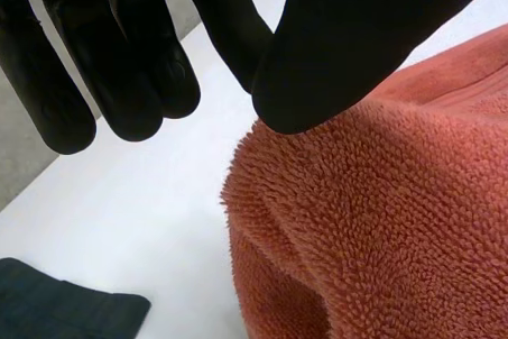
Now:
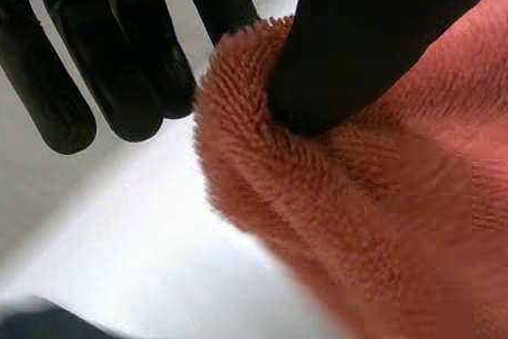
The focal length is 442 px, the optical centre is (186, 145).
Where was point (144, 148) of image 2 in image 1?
hidden
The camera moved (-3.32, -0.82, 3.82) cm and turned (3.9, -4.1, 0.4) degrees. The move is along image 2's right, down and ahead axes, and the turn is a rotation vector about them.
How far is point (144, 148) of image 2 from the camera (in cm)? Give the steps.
In image 1: hidden, so can't triangulate
Depth by eye ≈ 64.8 cm
